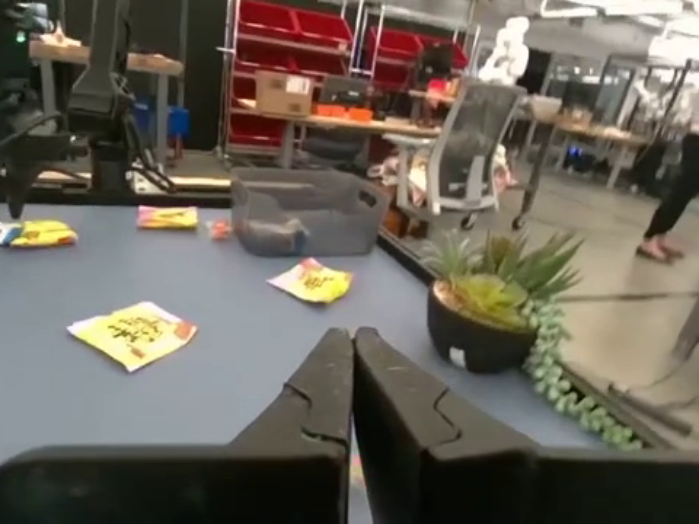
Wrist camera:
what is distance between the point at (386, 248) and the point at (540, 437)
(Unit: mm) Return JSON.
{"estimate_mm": 354}
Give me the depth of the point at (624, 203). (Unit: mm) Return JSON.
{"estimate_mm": 5672}
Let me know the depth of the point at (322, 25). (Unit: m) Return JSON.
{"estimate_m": 3.897}
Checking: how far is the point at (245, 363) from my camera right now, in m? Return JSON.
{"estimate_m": 0.373}
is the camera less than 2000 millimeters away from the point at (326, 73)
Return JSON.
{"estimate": false}
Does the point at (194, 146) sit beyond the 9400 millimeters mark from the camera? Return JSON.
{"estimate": false}
